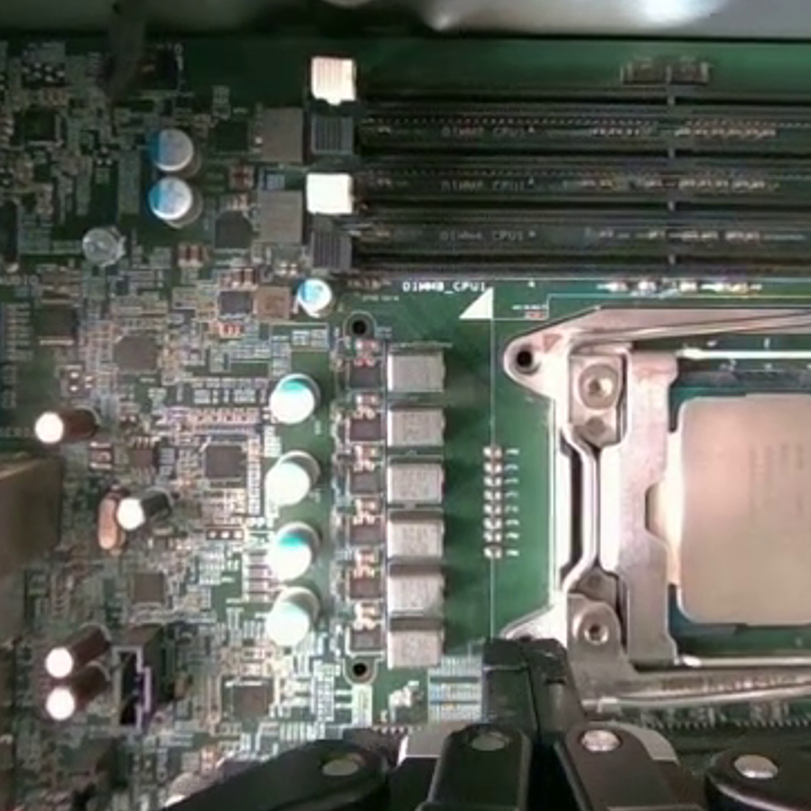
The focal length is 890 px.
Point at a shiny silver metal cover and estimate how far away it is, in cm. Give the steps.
Position in the image: (765, 491)
Endpoints: (774, 393), (774, 626)
Apparent size = 626 - 393 = 233 px
Physical size ≈ 4.4 cm
Depth = focal length · physical size / apparent size = 890 · 4.4 / 233 = 16.8 cm
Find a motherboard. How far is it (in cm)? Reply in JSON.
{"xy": [191, 435], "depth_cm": 17.1}
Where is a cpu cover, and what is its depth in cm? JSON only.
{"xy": [765, 350], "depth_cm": 17.2}
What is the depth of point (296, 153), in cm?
16.7
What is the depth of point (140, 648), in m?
0.157
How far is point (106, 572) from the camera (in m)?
0.170
